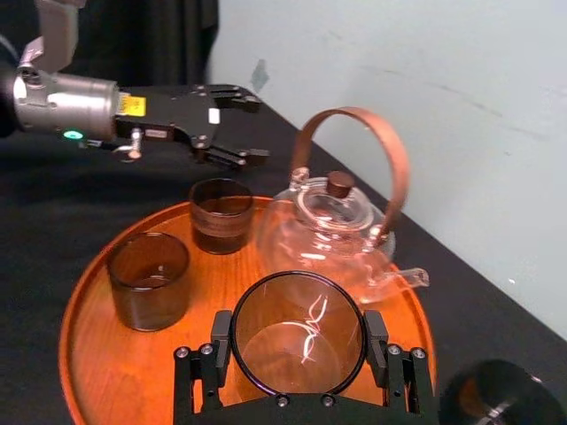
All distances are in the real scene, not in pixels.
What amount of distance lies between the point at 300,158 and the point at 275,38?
49.8 centimetres

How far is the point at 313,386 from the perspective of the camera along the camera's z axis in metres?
0.187

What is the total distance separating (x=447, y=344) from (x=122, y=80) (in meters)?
0.977

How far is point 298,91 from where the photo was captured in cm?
70.9

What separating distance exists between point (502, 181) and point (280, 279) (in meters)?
0.345

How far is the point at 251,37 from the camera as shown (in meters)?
0.821

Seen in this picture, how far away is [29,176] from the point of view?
449mm

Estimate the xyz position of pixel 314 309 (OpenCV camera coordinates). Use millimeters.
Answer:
(17, 54, 205)

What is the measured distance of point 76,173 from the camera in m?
0.472

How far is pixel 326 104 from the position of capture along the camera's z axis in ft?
2.119

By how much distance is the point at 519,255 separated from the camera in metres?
0.410

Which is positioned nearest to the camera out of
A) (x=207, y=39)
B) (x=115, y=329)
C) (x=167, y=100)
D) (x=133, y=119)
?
(x=115, y=329)

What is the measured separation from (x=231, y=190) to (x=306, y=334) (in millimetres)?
239

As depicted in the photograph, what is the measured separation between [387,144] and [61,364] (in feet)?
0.957

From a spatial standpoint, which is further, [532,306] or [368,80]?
[368,80]

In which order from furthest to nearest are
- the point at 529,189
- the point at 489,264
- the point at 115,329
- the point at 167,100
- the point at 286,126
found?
the point at 286,126
the point at 489,264
the point at 529,189
the point at 167,100
the point at 115,329

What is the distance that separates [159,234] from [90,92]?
142 millimetres

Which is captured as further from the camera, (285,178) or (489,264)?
(285,178)

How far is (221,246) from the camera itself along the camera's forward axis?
38.2 cm

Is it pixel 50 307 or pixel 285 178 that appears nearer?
pixel 50 307

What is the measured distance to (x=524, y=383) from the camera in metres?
0.273

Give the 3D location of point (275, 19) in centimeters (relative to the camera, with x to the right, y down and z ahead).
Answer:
(-2.2, -41.7, 72.9)

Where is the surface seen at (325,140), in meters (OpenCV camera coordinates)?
(0.076, -0.149, 0.667)
